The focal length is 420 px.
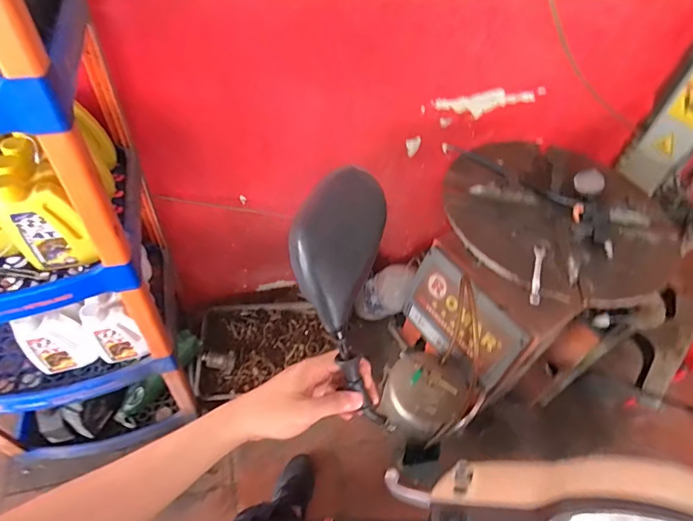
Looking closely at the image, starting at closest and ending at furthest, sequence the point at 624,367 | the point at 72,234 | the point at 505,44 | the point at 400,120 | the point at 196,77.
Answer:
the point at 72,234 → the point at 196,77 → the point at 505,44 → the point at 400,120 → the point at 624,367

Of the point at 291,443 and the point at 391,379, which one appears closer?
the point at 391,379

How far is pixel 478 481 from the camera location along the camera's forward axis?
0.445 metres

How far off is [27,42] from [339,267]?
0.452m

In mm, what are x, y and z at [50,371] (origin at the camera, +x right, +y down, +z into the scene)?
(-697, 260, 999)

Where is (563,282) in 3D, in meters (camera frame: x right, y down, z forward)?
(0.439, 0.044, 0.857)

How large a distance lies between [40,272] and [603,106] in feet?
5.019

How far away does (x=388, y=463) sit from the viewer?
1.218m

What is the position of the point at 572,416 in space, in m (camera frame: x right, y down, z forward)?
(0.749, 0.517, 1.406)

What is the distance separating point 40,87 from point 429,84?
3.036 ft

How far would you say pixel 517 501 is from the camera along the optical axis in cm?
41.2

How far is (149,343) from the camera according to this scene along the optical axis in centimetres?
98.2

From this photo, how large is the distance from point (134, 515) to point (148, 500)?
15 mm

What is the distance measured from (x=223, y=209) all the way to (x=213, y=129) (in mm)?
256

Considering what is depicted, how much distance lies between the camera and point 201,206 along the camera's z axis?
1220mm

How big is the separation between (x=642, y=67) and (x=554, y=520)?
1454mm

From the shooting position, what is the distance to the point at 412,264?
4.461 ft

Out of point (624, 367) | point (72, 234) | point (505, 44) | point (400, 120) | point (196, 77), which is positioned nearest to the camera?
point (72, 234)

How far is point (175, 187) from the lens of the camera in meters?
1.133

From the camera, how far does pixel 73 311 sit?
92.9 cm

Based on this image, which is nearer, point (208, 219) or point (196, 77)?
point (196, 77)

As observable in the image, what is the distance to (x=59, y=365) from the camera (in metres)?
1.001

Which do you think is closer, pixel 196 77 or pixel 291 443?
pixel 196 77
